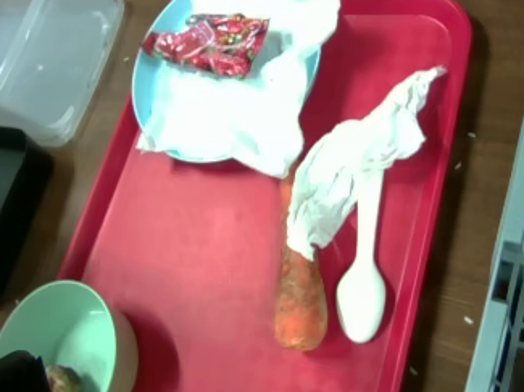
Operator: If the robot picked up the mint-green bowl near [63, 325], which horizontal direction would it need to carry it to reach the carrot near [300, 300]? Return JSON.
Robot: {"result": "right"}
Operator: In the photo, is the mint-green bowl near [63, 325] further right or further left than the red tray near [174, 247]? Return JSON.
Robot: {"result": "left"}
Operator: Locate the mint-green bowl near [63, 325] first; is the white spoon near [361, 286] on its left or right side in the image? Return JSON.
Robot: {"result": "right"}
